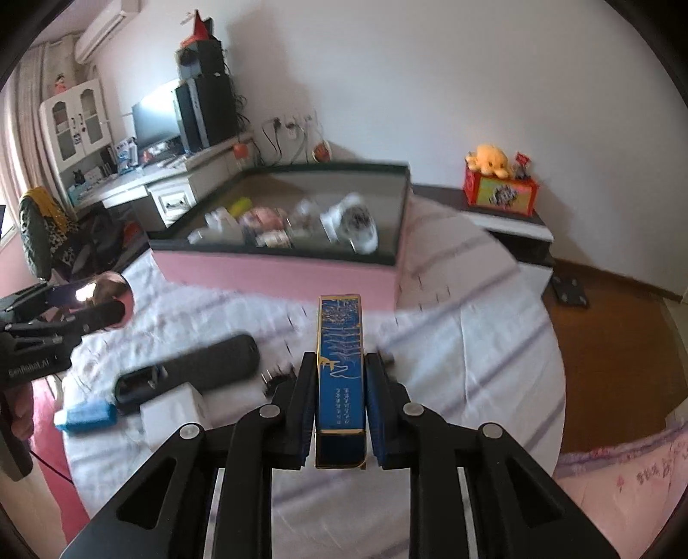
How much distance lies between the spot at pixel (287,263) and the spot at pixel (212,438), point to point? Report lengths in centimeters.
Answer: 16.1
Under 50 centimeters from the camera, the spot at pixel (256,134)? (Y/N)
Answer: N
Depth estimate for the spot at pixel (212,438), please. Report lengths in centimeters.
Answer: 6.6
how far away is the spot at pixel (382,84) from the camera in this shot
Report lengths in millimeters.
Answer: 904
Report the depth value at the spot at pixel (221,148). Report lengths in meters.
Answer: 0.997
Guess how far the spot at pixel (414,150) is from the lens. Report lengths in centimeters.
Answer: 109.3
